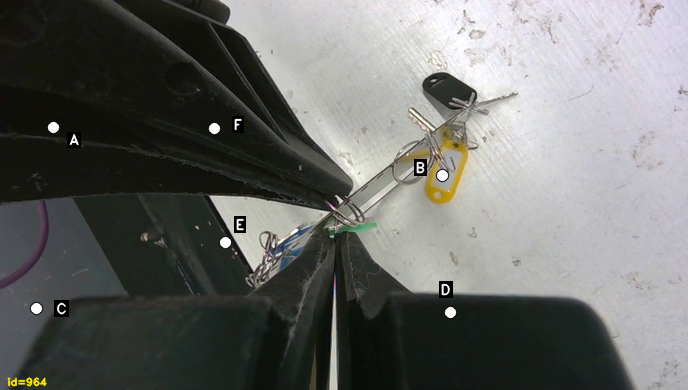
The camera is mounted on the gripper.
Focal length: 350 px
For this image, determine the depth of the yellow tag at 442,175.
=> 269 mm.
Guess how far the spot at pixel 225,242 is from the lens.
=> 322 mm.
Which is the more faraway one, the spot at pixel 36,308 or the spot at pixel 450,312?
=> The spot at pixel 36,308.
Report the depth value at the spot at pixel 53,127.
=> 76 mm.
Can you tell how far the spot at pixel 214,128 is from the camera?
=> 99 mm.
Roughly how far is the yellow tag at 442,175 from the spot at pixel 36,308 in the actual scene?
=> 457 mm.
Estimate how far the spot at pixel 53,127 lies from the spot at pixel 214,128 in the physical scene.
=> 36 mm.
